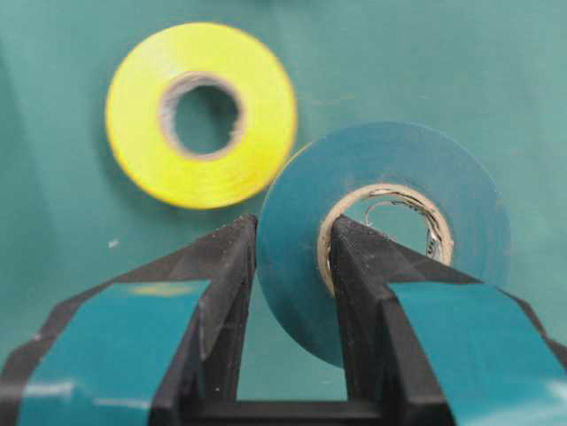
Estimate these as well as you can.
Prompt: The yellow roll @ column 182, row 58 or the blue tape @ column 410, row 155: which one is nearer the camera?
A: the blue tape
B: the yellow roll
Response: A: the blue tape

Prompt: For my lab report, what is the width of the yellow roll @ column 182, row 58?
A: 7.5 cm
B: 2.7 cm
C: 3.7 cm
D: 5.3 cm
Response: A: 7.5 cm

